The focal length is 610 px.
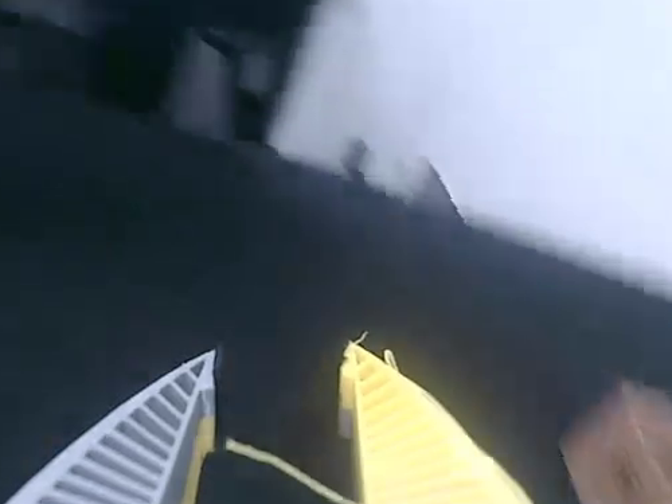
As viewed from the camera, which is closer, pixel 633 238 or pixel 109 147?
pixel 109 147

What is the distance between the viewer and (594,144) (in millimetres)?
1139

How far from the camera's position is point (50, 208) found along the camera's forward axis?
328 millimetres

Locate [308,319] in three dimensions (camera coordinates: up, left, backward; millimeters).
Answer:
(-39, 16, -354)

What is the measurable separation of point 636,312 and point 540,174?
0.739 meters

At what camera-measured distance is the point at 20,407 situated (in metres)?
0.231

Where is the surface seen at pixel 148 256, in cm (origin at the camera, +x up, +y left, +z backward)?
(-0.2, 10.5, -33.4)

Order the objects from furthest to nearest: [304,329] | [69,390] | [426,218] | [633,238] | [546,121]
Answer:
[546,121], [633,238], [426,218], [304,329], [69,390]

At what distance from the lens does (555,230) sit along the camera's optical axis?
1.175 metres

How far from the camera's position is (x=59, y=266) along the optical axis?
0.975 feet

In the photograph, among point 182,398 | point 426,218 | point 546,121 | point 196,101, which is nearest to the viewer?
point 182,398

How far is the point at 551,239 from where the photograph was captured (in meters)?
1.180

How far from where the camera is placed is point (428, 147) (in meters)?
1.757

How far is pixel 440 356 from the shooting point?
0.385m

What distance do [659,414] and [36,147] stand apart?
15.00 inches

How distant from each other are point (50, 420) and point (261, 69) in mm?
1940

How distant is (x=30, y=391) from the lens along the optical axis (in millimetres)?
238

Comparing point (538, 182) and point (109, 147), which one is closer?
point (109, 147)

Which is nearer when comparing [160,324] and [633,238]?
[160,324]

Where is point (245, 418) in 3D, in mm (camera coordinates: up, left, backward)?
(-77, 42, -278)

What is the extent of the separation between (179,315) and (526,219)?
1067 mm

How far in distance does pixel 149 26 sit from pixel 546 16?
3.657ft

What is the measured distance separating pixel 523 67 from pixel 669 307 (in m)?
0.928
